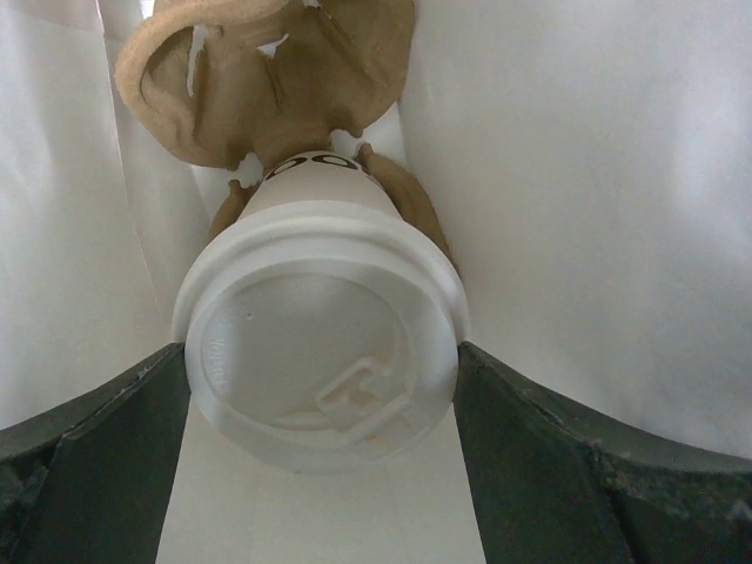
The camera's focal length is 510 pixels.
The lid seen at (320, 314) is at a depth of 131 millimetres.
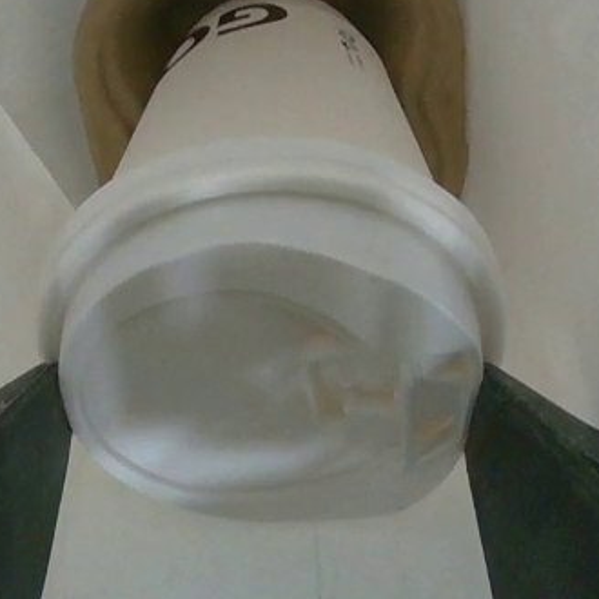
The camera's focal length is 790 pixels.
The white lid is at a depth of 126 millimetres.
